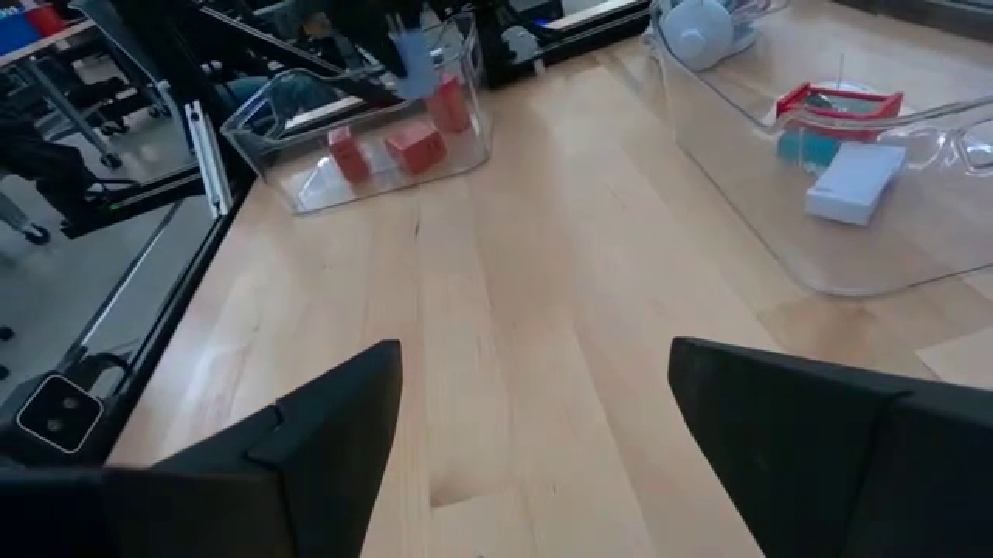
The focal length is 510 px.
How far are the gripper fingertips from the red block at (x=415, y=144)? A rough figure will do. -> 0.44 metres
